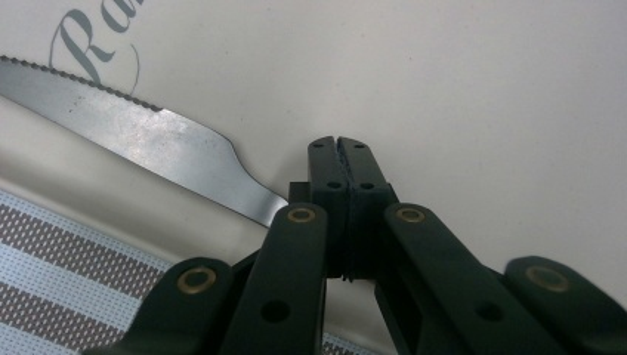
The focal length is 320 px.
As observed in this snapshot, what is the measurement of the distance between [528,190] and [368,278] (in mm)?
76

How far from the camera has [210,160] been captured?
110 millimetres

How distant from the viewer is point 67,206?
0.355ft

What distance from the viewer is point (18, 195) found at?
0.11 meters

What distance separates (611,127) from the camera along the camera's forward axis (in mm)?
121

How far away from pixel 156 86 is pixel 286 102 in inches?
1.76

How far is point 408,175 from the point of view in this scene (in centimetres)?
11.4

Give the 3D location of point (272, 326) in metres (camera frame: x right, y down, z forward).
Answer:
(-0.006, 0.022, 0.047)

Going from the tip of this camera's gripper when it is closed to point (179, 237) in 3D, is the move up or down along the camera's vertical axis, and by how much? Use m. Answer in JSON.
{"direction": "down", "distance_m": 0.018}

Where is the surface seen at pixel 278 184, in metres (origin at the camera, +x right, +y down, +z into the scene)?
(-0.012, 0.002, 0.111)

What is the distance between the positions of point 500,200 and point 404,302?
0.232 ft

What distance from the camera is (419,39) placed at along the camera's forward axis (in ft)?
0.39

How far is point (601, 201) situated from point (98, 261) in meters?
0.18

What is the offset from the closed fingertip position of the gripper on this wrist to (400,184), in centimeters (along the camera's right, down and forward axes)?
(2.1, 0.0, 0.2)

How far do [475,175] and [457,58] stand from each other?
0.04 meters

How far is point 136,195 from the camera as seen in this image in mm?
106

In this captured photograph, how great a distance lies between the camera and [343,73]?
115mm

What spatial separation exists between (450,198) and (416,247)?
59mm

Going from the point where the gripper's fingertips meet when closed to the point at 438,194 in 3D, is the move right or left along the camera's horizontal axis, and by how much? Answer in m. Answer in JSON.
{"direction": "right", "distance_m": 0.035}

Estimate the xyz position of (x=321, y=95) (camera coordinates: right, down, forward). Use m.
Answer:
(0.003, -0.029, 0.114)

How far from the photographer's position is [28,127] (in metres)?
0.10

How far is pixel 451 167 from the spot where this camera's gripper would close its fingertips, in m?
0.04

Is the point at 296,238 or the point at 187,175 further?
the point at 187,175

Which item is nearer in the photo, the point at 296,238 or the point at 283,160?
the point at 296,238

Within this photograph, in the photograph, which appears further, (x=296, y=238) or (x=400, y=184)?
(x=400, y=184)
